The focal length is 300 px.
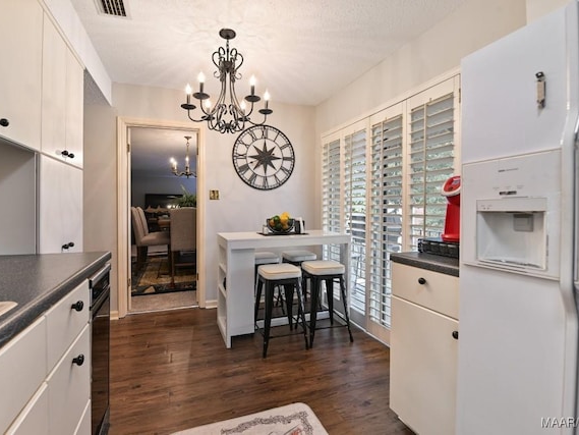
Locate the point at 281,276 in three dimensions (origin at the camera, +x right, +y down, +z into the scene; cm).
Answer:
(-7, 48, 247)

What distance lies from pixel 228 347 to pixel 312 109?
3034 millimetres

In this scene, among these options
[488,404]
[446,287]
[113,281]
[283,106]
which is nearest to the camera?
[488,404]

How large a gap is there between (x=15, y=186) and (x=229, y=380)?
5.63ft

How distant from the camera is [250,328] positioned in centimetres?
271

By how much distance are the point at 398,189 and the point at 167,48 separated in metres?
2.24

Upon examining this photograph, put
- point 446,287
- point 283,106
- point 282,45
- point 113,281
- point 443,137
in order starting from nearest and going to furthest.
point 446,287 < point 443,137 < point 282,45 < point 113,281 < point 283,106

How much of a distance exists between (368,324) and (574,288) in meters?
2.14

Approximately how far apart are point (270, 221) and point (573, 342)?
7.32 ft

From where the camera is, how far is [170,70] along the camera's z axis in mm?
2888

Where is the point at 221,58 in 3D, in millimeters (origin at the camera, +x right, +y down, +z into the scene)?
(-525, -1218, 2292)

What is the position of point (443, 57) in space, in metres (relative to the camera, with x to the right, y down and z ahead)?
(1.09, -1.13, 2.16)

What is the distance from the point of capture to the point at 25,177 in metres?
1.52

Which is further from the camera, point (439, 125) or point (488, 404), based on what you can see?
point (439, 125)

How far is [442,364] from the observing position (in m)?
1.39

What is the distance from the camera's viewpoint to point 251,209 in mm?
3699

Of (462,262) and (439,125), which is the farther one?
(439,125)

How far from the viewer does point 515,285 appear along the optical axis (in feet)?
3.42

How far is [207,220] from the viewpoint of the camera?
3.50 m

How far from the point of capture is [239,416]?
67.3 inches

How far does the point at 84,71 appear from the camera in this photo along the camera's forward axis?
7.46 feet

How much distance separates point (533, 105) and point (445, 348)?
40.6 inches

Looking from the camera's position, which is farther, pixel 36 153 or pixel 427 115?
pixel 427 115
